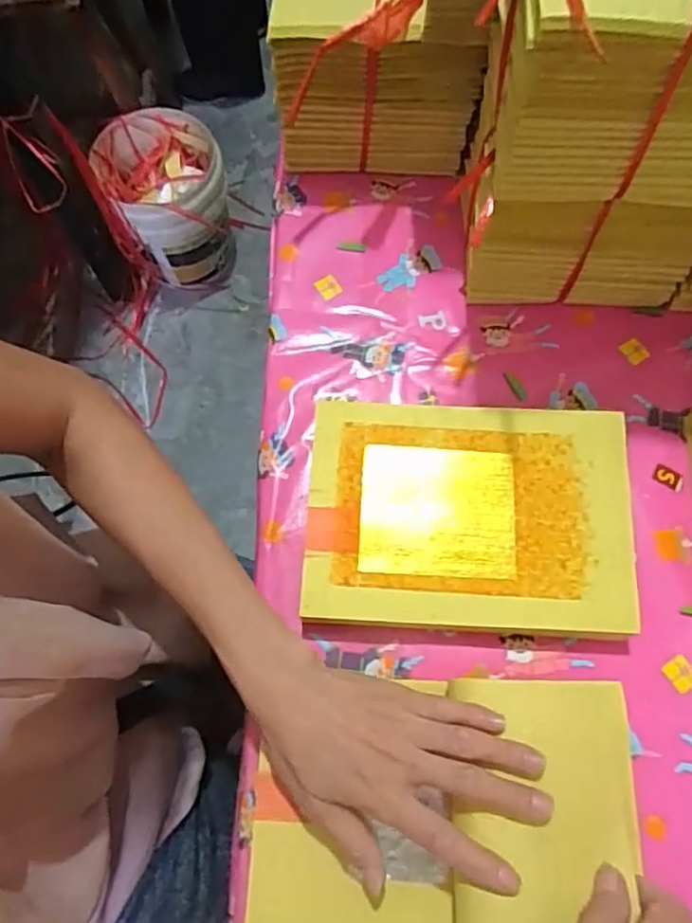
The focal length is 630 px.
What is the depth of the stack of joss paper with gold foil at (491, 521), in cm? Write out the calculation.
Endpoints: (306, 521), (632, 518)
True size ≈ 23.9 cm
Apparent size = √((632 - 306)² + (521 - 518)²) = 326 px
Depth = focal length · true size / apparent size = 630 · 23.9 / 326 = 46.2 cm
